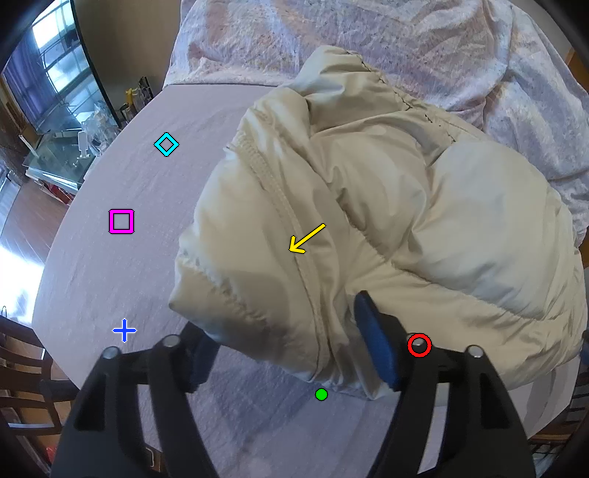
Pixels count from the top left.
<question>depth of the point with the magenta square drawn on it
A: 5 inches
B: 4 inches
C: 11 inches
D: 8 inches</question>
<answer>D</answer>
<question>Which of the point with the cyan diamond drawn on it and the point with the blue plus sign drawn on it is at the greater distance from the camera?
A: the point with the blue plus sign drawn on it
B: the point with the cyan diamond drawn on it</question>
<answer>B</answer>
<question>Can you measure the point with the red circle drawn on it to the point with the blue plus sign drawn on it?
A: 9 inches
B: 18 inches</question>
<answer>A</answer>
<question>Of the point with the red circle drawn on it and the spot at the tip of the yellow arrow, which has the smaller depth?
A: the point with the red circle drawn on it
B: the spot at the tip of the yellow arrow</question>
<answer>A</answer>
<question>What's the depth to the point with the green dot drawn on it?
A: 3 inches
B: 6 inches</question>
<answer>B</answer>
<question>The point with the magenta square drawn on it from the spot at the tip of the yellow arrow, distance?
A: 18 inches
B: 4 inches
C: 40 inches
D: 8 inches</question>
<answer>D</answer>
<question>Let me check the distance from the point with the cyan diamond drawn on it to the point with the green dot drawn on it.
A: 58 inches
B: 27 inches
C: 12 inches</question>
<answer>C</answer>
